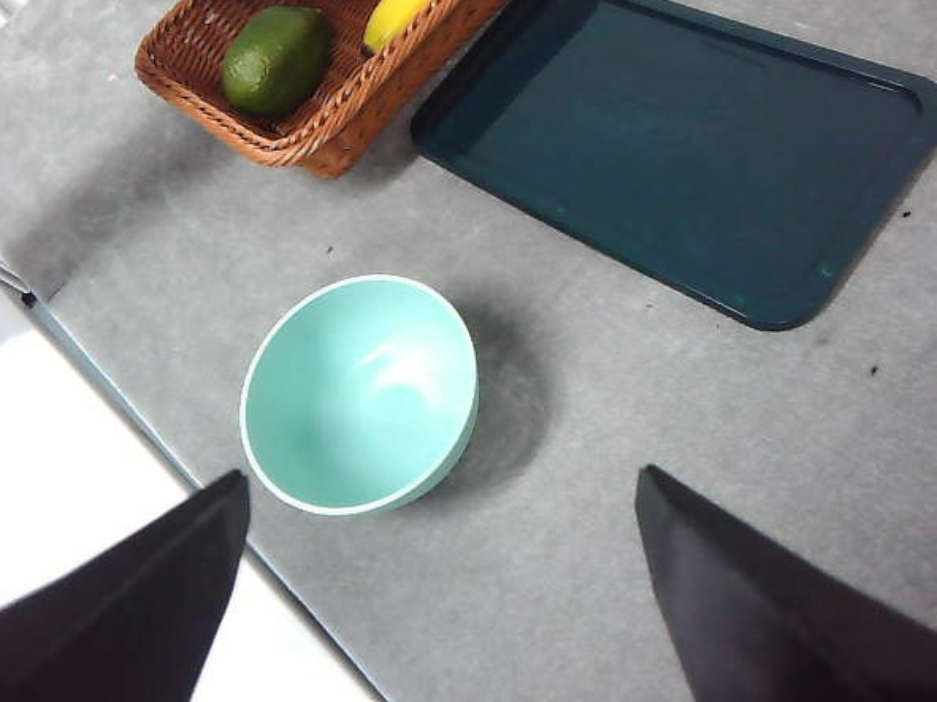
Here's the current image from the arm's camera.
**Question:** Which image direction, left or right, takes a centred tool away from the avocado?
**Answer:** right

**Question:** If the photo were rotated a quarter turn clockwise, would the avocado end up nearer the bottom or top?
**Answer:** top

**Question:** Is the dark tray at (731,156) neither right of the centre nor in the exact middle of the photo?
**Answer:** no

